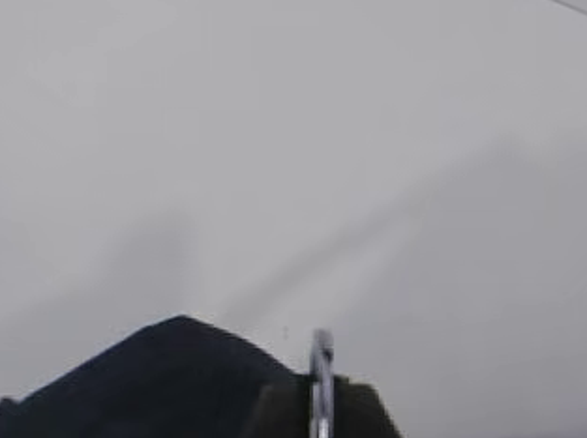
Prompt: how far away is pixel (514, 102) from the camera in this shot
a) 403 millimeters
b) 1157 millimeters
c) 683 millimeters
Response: a)

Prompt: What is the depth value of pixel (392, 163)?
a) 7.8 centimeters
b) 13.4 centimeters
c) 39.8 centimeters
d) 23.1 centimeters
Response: c)

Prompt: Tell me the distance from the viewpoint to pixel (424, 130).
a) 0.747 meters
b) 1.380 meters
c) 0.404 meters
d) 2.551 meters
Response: c)

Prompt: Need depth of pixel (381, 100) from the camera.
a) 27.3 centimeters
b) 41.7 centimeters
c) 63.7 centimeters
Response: b)

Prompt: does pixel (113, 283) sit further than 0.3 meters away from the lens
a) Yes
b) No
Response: a)

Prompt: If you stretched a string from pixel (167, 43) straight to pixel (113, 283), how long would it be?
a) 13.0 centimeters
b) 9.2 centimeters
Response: a)

